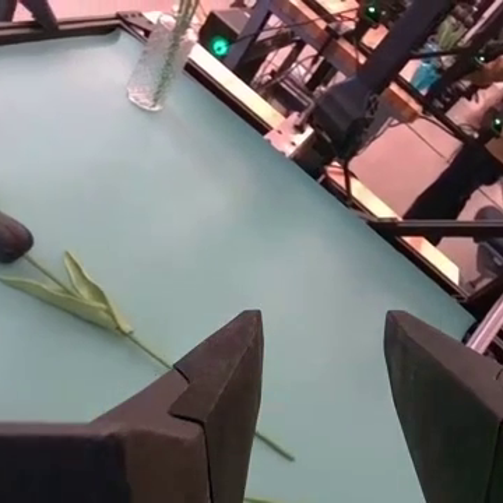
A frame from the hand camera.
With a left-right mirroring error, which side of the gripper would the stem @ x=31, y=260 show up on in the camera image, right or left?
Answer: Right
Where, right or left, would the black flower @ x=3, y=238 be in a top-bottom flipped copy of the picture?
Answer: Left
